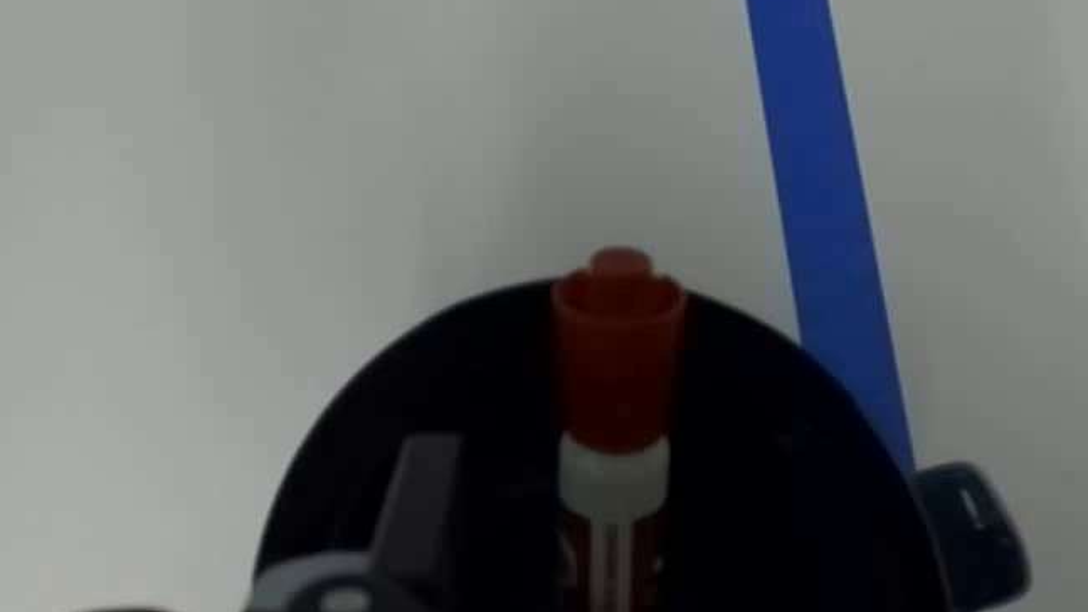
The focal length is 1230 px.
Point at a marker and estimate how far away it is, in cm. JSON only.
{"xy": [612, 300], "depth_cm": 17.3}
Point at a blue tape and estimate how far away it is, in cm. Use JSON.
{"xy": [838, 291], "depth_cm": 30.1}
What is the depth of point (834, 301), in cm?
30.0
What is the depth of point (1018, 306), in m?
0.310
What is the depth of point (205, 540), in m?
0.253
